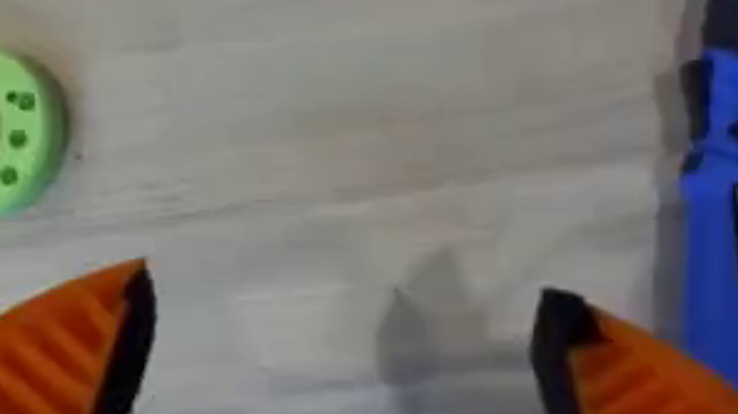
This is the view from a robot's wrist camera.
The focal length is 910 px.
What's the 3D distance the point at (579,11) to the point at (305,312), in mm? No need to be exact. 190 mm
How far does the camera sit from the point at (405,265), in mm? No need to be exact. 430 mm
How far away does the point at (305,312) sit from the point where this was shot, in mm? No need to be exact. 435 mm
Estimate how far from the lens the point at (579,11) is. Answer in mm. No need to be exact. 432 mm
